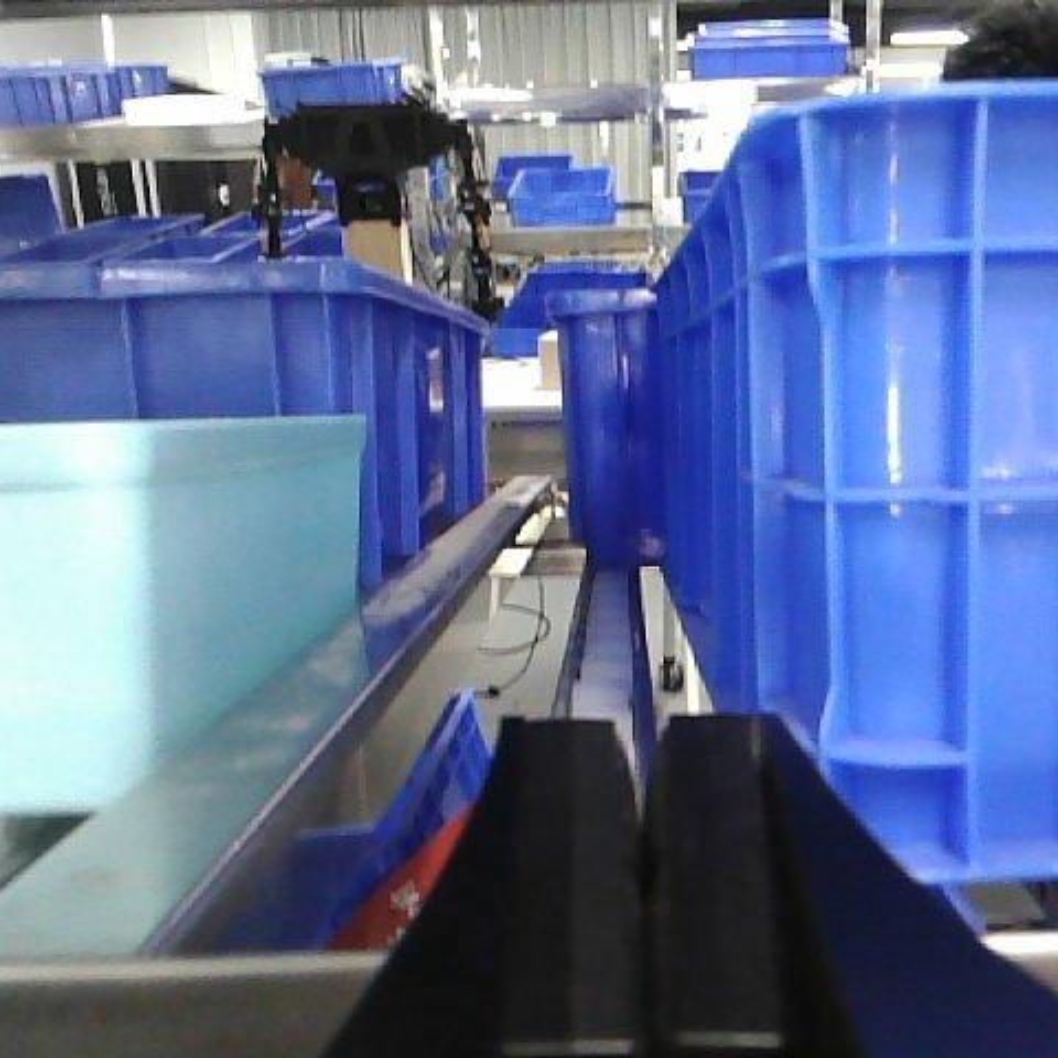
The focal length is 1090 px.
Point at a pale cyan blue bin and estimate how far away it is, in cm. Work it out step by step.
Pixel: (133, 571)
Endpoints: (143, 422), (149, 770)
Size in pixels = √((149 - 143)² + (770 - 422)²) = 348 px
Actual size ≈ 9.3 cm
Depth = focal length × actual size / size in pixels = 1090 × 9.3 / 348 = 29.1 cm
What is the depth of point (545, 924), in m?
0.079
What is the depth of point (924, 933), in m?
0.076
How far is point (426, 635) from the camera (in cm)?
46.9
